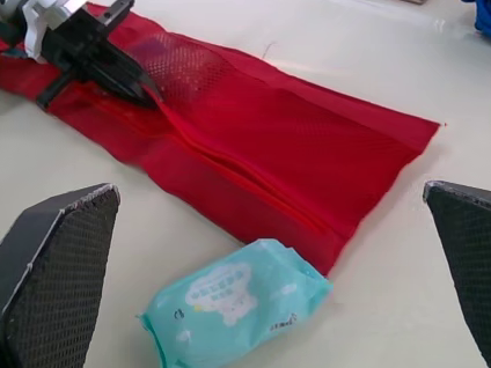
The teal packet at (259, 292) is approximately 5.2 cm in width.
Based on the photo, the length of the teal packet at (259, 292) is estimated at 9.5 cm.
